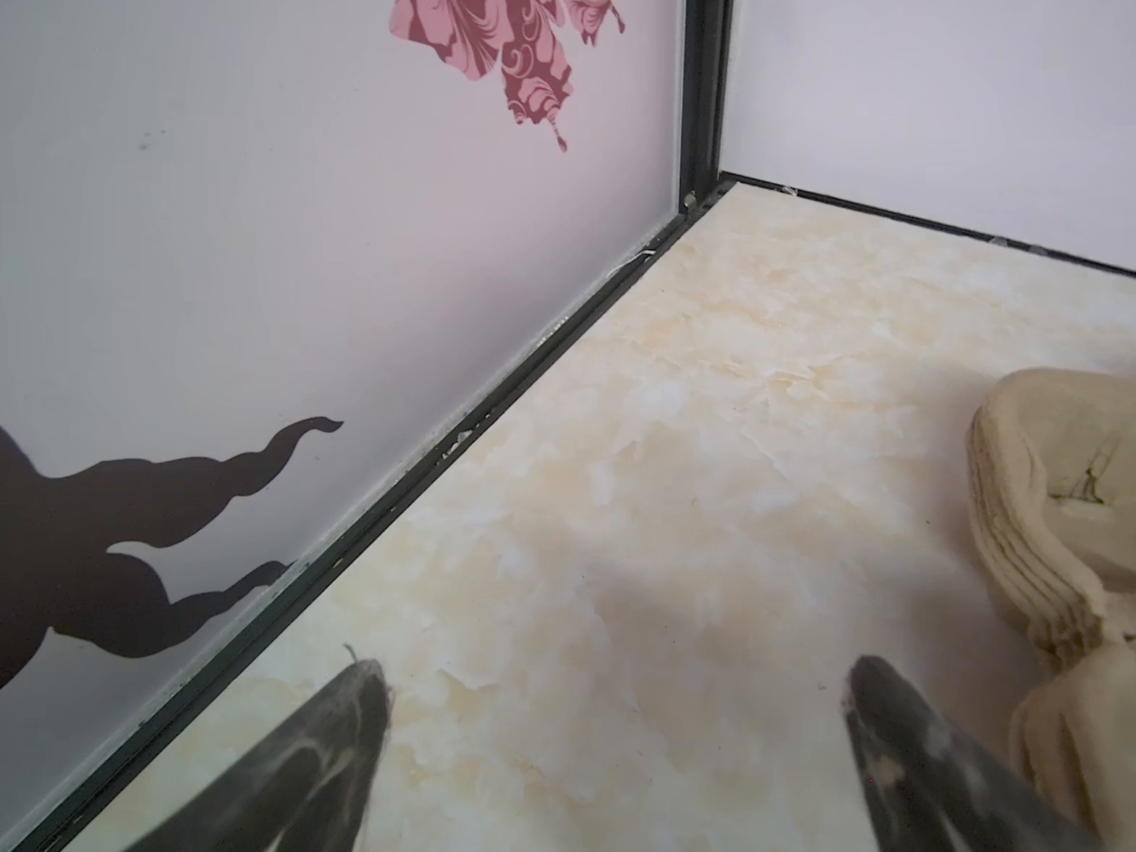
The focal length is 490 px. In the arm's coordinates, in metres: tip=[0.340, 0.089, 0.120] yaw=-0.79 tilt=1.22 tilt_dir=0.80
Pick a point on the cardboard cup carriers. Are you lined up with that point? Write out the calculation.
Cardboard cup carriers: pixel (1125, 541)
Spot straight below the gripper: (626, 790)
Offset right in the image ≈ 0.205 m
Offset up in the image ≈ 0.069 m
Image right, in the arm's axes = (cos(yaw), sin(yaw)) = (cos(-0.79), sin(-0.79)) = (0.704, -0.710)
Image up, in the arm's axes = (-sin(yaw), cos(yaw)) = (0.710, 0.704)
Move = offset right × image right + offset up × image up = 0.205 × (0.704, -0.710) + 0.069 × (0.710, 0.704) = (0.193, -0.097) m
Goal = tip + move = (0.340, 0.089) + (0.193, -0.097) = (0.533, -0.008) m
Distance to move = √(0.193² + (-0.097)²) = 0.216 m
Lined up (within 0.02 m)? 0.216 ≥ 0.02, so no
